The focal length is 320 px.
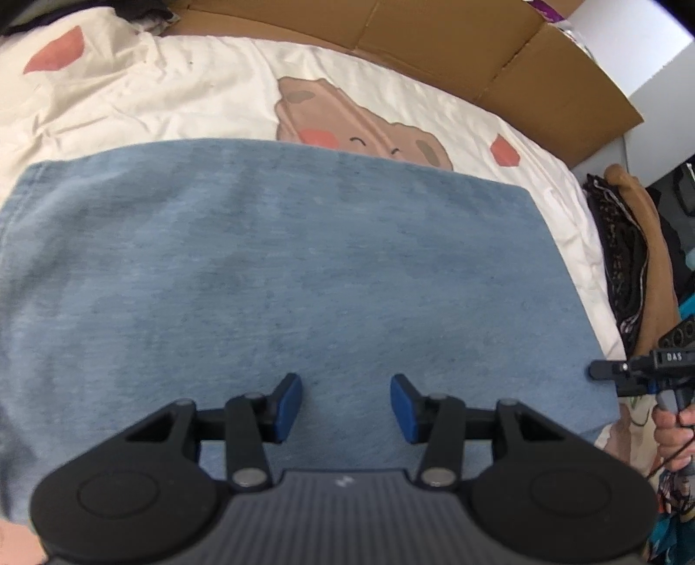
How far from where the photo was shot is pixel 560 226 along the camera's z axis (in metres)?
0.347

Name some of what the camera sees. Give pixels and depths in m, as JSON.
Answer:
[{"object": "cream cartoon-print bedsheet", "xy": [182, 95], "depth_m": 0.222}]

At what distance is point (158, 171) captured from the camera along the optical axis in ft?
0.488

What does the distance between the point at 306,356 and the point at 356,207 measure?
4.20 inches

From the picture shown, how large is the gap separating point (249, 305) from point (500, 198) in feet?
0.848

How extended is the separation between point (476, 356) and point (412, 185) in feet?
0.457

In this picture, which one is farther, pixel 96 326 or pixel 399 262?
pixel 399 262

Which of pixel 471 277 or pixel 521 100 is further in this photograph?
pixel 521 100

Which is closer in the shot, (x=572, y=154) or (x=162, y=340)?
(x=162, y=340)

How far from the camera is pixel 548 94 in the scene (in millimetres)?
343

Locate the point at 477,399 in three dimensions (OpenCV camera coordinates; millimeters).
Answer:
(84, 61, 187)

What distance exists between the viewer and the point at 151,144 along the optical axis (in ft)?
0.493

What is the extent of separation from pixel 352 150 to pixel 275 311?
166mm

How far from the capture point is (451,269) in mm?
226

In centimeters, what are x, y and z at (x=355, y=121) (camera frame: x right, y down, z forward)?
(0.8, -17.5, 27.0)

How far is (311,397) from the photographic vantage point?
157 mm

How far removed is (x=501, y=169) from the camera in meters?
0.346

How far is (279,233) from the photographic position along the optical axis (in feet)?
0.592
